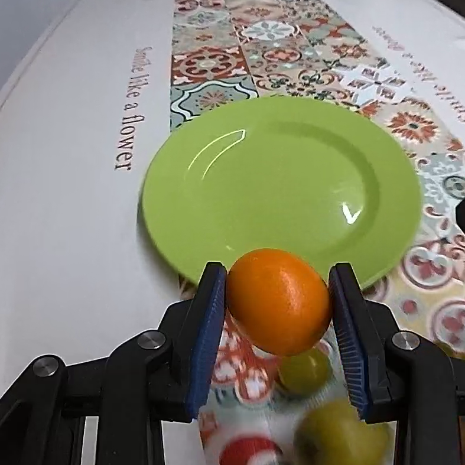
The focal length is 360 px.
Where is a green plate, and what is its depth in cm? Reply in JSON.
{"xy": [306, 177], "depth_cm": 30.0}
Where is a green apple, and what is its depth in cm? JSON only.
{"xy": [339, 452], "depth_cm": 12.6}
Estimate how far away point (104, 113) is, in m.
0.377
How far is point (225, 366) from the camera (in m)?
0.196
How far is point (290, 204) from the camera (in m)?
0.281
